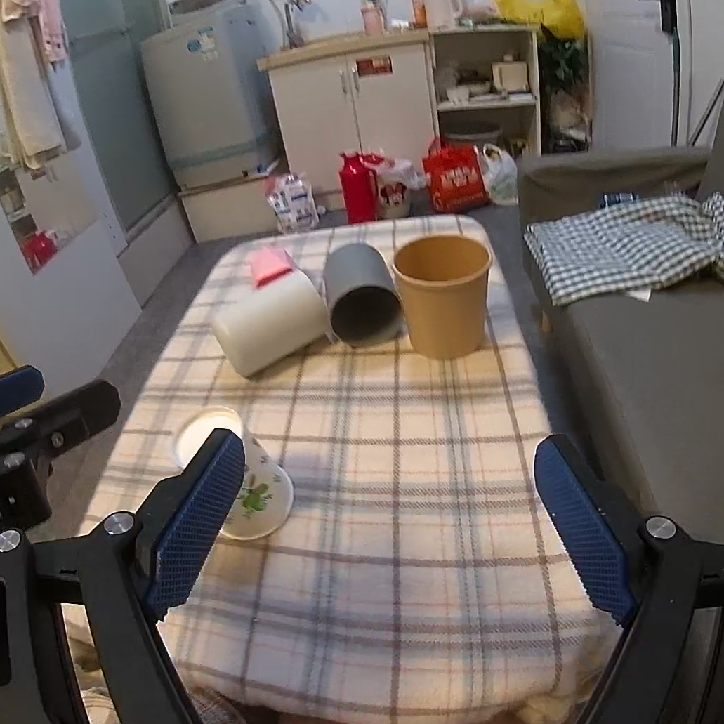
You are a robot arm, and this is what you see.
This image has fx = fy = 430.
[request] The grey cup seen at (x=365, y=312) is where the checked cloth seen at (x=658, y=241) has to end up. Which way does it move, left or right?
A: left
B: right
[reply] A
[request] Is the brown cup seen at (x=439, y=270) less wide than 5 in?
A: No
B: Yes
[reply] B
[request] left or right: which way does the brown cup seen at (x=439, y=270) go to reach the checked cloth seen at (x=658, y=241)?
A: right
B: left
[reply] A
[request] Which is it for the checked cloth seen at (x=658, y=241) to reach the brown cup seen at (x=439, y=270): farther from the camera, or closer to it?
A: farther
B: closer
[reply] B
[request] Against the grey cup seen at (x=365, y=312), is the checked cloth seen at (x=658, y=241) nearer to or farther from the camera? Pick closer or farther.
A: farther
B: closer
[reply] A
